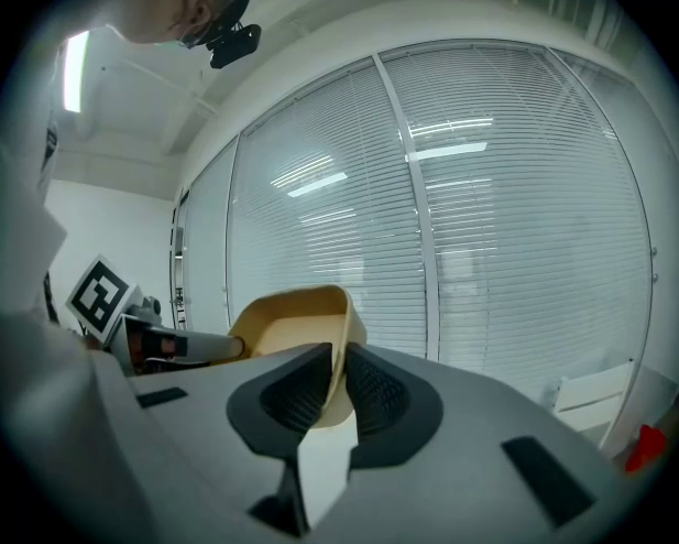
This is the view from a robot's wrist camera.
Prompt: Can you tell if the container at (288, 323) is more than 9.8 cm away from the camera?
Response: Yes

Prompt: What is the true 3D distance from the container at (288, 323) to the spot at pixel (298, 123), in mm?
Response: About 1006 mm

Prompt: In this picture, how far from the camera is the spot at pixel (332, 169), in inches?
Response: About 23 in

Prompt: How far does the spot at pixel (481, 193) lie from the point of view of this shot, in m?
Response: About 0.36 m

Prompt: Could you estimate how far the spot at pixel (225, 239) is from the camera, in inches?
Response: About 37 in

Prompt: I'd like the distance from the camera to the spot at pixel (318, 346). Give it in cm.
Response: About 10 cm

